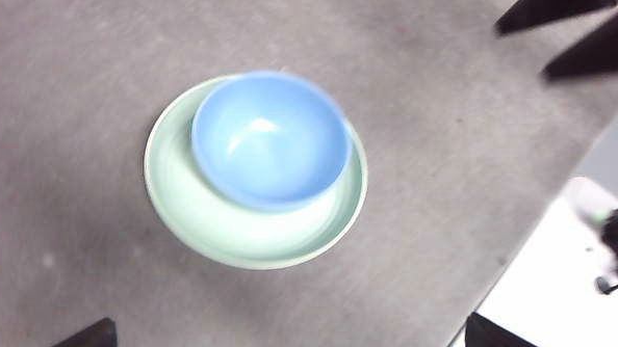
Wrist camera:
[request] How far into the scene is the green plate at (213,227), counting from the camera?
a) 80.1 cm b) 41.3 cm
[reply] b) 41.3 cm
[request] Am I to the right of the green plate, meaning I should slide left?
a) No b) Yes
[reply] b) Yes
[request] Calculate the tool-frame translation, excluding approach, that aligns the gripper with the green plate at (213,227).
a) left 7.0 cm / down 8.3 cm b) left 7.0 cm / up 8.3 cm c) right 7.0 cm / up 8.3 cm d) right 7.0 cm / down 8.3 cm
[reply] a) left 7.0 cm / down 8.3 cm
